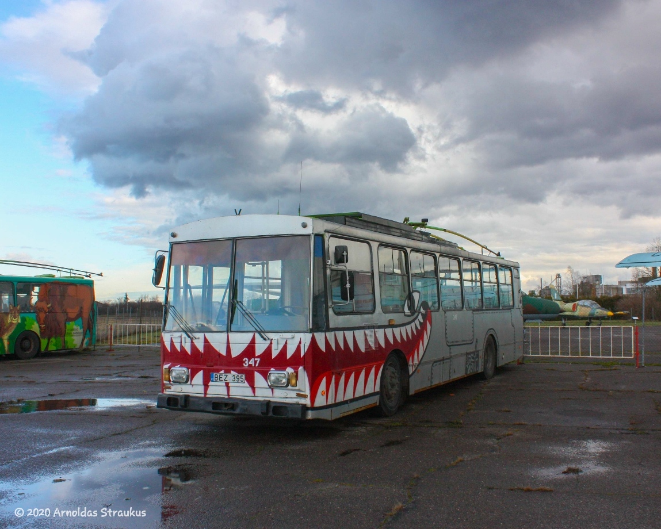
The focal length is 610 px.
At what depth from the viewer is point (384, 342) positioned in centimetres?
890

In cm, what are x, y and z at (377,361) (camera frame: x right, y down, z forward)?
(66, 139, 868)

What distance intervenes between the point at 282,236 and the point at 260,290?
73 centimetres

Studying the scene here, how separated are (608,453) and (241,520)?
4.29 meters

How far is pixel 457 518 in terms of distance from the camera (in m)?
4.76

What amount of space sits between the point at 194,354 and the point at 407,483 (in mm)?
3416

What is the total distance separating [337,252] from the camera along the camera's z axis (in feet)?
25.2

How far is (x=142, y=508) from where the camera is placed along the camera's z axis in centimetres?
512

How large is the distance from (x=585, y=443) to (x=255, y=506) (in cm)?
428

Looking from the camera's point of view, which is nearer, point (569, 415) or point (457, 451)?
point (457, 451)

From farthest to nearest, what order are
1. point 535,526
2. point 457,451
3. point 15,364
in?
point 15,364 > point 457,451 > point 535,526

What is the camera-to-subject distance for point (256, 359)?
7.46 metres

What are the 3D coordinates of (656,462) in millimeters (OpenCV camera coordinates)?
(3415, 2079, 6391)

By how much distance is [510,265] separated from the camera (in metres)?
15.8

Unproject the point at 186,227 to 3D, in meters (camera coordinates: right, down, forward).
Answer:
(-1.98, -0.51, 8.39)

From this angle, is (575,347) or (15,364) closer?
(15,364)

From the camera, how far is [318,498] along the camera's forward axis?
5301 mm

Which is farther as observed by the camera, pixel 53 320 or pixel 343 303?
pixel 53 320

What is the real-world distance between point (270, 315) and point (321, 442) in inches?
67.0

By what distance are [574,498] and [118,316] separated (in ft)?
82.4

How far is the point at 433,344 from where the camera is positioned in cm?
1066

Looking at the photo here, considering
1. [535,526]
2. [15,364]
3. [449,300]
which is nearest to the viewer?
[535,526]

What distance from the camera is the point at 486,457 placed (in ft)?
21.8
